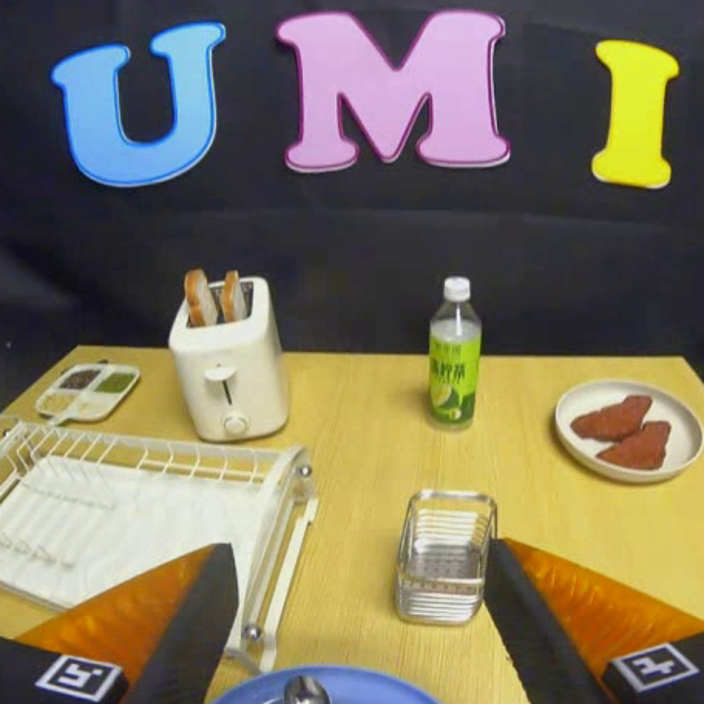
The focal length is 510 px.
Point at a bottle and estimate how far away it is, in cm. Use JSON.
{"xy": [456, 326], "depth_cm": 55.4}
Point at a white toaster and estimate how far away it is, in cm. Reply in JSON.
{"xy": [223, 357], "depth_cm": 55.0}
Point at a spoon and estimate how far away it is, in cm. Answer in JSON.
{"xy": [306, 700], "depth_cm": 26.2}
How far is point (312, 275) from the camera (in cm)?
83.3
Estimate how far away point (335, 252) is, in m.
0.810
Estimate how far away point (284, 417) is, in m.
0.622
